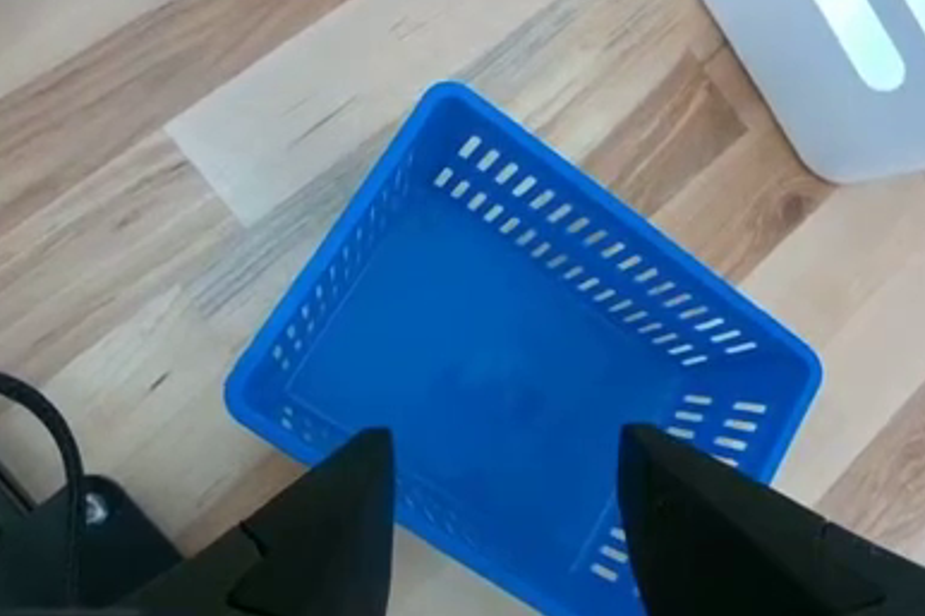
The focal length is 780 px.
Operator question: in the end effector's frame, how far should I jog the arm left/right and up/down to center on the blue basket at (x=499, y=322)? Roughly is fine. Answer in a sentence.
The gripper should go 13mm right and 39mm down.
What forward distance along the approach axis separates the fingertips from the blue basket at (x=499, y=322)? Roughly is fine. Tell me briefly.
Something like 167mm.
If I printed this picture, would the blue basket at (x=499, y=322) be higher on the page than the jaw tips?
Yep.
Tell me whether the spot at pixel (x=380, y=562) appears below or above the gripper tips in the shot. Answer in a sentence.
The spot at pixel (x=380, y=562) appears below the gripper tips in the shot.
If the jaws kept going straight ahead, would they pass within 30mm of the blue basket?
Nope.
